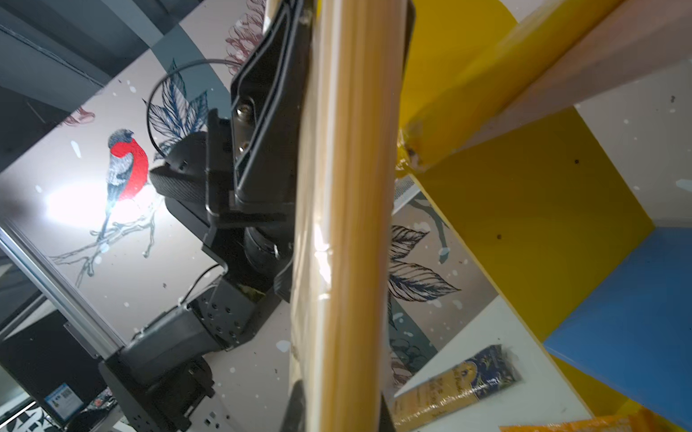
the surface at (39, 179) / the surface at (612, 177) distance	105 centimeters.
depth of the surface at (612, 177)	38 centimeters.
the surface at (660, 26) z distance from camera	10 centimeters.
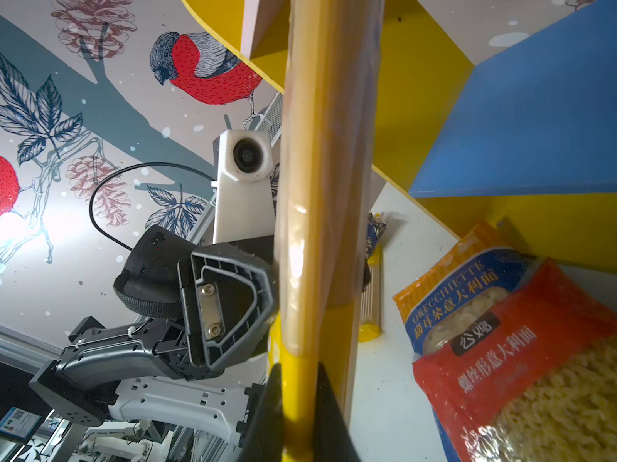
the surface at (533, 409) / the surface at (11, 168) distance	92 centimeters.
depth of the surface at (601, 403)	18 centimeters.
the surface at (117, 175) z distance from camera	60 centimeters.
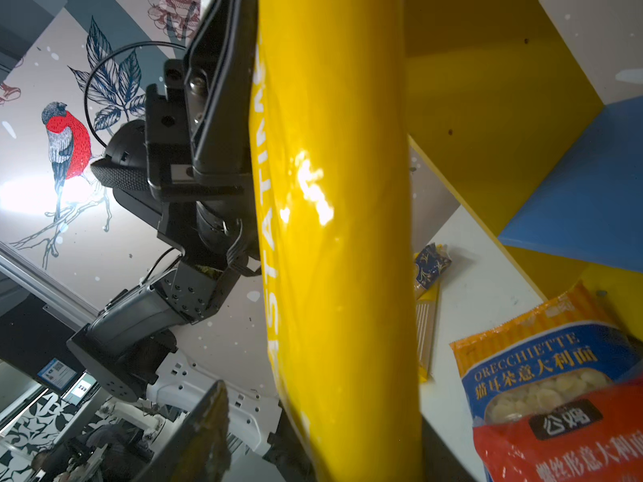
the surface at (598, 18) / the surface at (527, 439) distance	60 centimeters.
depth of the surface at (35, 104)	55 centimeters.
the surface at (228, 251) z distance from camera	21 centimeters.
